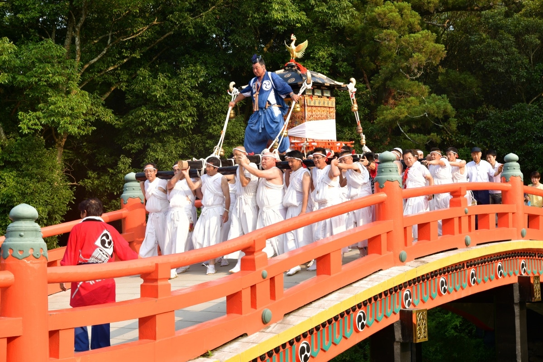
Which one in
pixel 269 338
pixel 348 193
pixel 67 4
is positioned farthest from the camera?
pixel 67 4

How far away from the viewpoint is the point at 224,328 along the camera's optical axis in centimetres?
484

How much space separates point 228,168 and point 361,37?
47.3 feet

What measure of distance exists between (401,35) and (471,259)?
1386cm

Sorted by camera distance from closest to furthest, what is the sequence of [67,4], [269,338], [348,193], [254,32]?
[269,338] → [348,193] → [67,4] → [254,32]

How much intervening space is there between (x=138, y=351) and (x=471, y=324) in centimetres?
1320

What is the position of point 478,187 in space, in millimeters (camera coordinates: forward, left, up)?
(8195, -2563, -76)

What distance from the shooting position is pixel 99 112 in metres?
18.5

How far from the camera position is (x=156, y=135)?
19.6 metres

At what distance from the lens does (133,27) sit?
1975cm

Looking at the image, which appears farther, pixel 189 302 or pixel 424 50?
pixel 424 50

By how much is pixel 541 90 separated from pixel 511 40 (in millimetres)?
1830

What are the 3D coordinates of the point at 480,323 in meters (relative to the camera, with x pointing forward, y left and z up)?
(12.65, -4.01, -2.73)

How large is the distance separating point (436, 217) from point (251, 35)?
14.1m

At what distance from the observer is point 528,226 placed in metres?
9.97

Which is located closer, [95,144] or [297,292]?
[297,292]

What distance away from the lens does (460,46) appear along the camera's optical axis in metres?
22.4

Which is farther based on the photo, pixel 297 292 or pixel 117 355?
pixel 297 292

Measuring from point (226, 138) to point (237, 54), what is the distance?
3157 millimetres

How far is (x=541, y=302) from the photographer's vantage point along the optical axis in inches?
462

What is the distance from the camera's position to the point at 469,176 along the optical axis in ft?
35.0

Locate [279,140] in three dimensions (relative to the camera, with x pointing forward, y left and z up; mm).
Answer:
(9641, -116, 591)

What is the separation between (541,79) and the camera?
67.0ft
